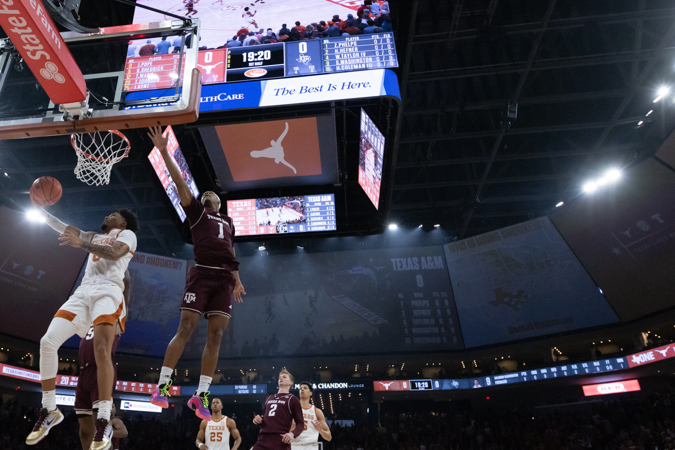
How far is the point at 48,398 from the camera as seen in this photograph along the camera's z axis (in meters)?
4.07

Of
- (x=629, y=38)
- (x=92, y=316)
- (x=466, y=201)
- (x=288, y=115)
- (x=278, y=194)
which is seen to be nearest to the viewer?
(x=92, y=316)

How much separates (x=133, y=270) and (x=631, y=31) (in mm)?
18558

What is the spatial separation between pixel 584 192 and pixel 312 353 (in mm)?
12406

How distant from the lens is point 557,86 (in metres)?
16.3

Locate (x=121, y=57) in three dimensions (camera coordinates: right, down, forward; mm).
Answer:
(-4783, -3720, 11628)

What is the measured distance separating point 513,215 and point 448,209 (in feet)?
9.70

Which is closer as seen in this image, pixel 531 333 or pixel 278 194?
pixel 278 194

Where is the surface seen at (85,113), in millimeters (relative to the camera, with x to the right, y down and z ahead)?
(-2575, -1138, 5316)

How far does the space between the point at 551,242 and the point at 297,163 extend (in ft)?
46.0

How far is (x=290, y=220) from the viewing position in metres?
12.4

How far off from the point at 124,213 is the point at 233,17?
560 centimetres

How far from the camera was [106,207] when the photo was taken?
19.9 m

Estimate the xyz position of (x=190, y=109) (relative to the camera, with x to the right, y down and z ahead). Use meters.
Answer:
(-1.47, -1.15, 5.30)

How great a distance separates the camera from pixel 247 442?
23.8m

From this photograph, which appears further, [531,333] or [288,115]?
[531,333]

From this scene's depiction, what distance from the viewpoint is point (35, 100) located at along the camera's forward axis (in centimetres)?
543

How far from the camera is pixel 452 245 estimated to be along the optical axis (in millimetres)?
23706

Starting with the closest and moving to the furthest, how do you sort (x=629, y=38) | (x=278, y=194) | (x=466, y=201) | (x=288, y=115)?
1. (x=288, y=115)
2. (x=278, y=194)
3. (x=629, y=38)
4. (x=466, y=201)

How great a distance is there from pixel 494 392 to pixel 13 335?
21.7 m

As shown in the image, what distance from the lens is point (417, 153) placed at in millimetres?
18763

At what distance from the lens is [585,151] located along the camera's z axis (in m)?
18.7

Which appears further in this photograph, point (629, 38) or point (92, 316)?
point (629, 38)
